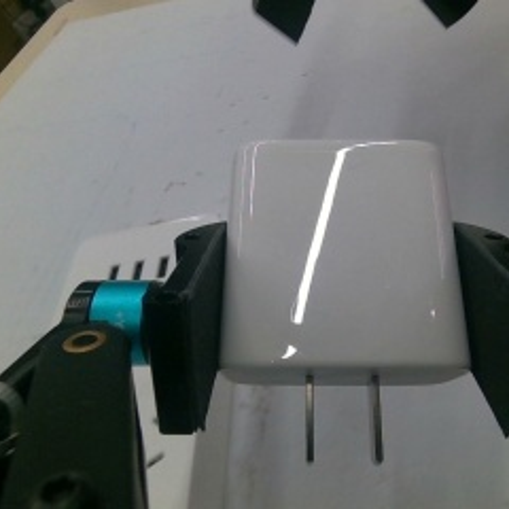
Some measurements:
Looking at the white charger block, how wide is it?
A: 3.0 centimetres B: 4.8 centimetres
Answer:
B: 4.8 centimetres
I'm wondering how far the white charger block at (342, 312) is from the power strip at (130, 255).
A: 17.2 centimetres B: 63.9 centimetres C: 33.2 centimetres
Answer:
A: 17.2 centimetres
Say which is more distant from the camera: the power strip or the white charger block.
A: the white charger block B: the power strip
Answer:
B: the power strip
